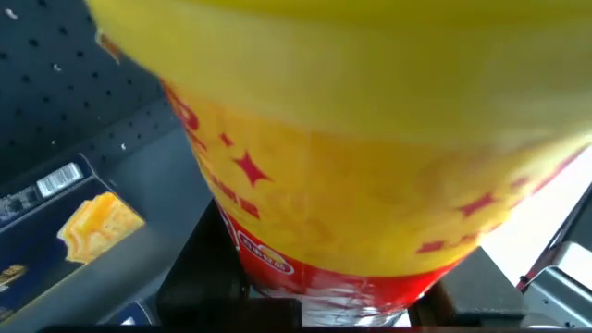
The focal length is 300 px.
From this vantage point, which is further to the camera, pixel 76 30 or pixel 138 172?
pixel 138 172

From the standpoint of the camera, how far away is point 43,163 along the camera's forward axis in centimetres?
32.5

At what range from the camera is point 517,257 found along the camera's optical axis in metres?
0.476

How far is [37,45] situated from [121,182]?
161 mm

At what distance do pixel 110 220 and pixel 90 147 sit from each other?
100 millimetres

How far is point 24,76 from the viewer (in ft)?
0.871

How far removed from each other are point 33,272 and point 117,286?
0.244 ft

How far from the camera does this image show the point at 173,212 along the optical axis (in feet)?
1.154

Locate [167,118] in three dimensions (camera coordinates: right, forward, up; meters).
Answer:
(-0.168, 0.397, 0.068)

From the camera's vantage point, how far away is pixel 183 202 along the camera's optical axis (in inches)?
14.13

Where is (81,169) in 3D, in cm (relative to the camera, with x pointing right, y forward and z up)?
(-19.1, 26.9, 0.1)

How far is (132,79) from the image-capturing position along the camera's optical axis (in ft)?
1.088

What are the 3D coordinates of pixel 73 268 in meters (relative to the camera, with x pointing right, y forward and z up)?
(-0.230, 0.311, -0.101)

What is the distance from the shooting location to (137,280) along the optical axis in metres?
0.308

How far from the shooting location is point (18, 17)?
0.239 meters

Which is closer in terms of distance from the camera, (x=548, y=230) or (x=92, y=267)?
(x=92, y=267)

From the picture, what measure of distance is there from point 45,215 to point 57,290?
0.093m

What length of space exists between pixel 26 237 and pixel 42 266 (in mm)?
46

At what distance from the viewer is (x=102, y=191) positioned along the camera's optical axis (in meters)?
0.283

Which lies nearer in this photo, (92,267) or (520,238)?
(92,267)

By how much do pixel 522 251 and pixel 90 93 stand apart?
63.4 centimetres
